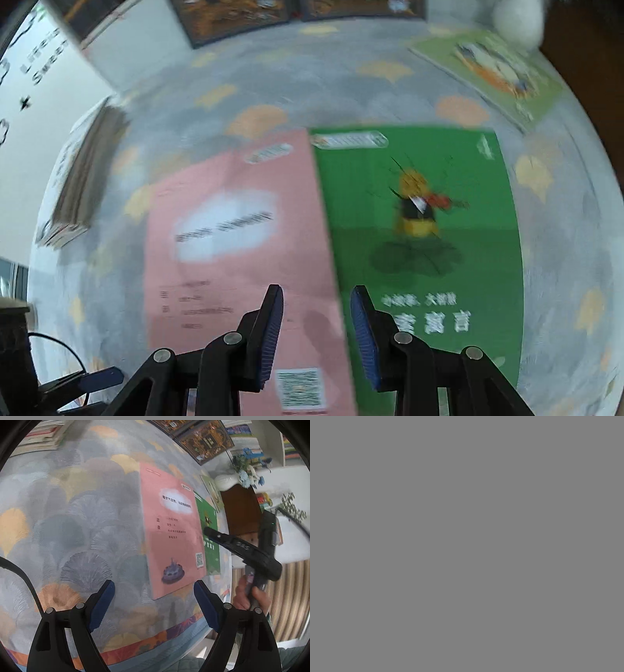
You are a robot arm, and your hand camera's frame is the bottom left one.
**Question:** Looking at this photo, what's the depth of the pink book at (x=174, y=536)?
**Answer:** Maybe 19.9 cm.

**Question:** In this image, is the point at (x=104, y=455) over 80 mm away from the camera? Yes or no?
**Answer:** Yes

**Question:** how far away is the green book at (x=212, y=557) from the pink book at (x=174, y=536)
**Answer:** I get 17.9 cm.

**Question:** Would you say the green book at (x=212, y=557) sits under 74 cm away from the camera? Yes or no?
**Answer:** Yes

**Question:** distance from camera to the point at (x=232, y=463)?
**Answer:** The camera is 41.0 cm from the point at (x=232, y=463).

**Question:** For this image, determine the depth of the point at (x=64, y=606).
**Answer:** Roughly 8.0 cm.

